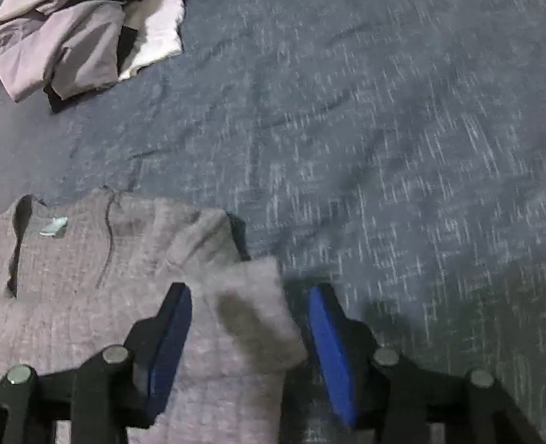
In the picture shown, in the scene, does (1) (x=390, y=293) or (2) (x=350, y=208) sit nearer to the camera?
(1) (x=390, y=293)

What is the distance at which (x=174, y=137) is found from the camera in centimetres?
26.0

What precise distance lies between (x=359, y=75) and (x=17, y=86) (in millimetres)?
402

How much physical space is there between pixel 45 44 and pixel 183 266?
0.359 meters

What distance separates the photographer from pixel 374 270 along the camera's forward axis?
0.164 meters

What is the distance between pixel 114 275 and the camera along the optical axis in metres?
0.214

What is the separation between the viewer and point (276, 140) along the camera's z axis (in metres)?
0.220

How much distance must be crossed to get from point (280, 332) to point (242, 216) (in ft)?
0.302

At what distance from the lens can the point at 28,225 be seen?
27.9 cm

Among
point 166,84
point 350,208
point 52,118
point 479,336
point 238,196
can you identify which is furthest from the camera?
point 52,118

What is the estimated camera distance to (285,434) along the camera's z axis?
145 millimetres

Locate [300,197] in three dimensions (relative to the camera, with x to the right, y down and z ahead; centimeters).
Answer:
(1.6, -1.4, 19.5)

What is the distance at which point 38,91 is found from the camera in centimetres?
46.5

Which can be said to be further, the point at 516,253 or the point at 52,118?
the point at 52,118

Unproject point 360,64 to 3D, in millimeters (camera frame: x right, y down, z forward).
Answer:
(66, -116, 223)

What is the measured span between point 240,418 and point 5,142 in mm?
593

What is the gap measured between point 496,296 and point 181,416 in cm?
16.4

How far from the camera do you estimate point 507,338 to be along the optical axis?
12.5 cm

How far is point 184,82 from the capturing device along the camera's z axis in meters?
0.292

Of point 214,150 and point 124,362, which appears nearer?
point 124,362

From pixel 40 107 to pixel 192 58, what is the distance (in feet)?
1.037

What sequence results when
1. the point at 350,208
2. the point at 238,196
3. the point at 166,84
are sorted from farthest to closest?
1. the point at 166,84
2. the point at 238,196
3. the point at 350,208

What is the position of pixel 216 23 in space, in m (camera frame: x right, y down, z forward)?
(-0.060, -0.221, 0.322)
